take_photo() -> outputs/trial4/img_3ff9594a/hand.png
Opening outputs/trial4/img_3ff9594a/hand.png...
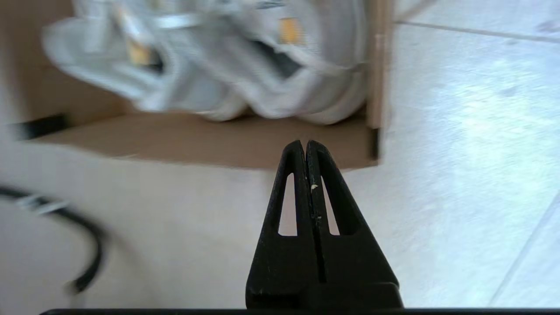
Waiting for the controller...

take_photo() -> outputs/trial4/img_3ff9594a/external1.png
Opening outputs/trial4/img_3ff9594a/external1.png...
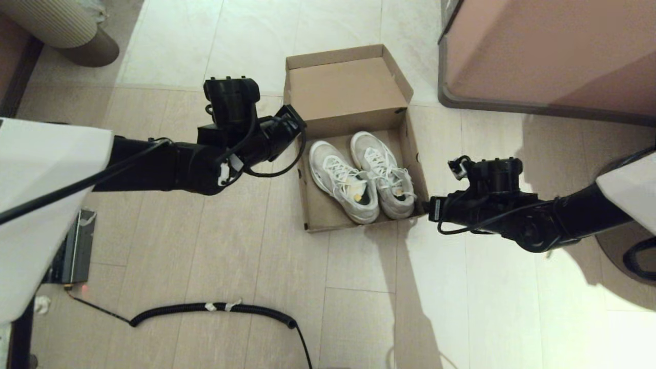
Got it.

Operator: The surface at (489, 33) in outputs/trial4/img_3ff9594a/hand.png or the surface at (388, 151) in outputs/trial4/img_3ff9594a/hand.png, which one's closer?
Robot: surface at (489, 33) in outputs/trial4/img_3ff9594a/hand.png
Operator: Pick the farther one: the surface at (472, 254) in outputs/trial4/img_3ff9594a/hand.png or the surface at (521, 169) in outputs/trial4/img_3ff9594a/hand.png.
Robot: surface at (472, 254) in outputs/trial4/img_3ff9594a/hand.png
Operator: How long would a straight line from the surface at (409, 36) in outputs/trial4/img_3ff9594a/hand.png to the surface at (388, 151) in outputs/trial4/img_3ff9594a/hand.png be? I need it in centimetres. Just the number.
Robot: 10.2
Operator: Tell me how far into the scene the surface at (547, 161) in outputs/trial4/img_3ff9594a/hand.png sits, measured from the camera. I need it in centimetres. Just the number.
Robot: 22.1
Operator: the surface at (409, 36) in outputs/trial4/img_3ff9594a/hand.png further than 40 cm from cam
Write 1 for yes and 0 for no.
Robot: 0
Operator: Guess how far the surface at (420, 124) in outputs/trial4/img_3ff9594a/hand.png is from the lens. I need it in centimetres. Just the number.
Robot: 25.0
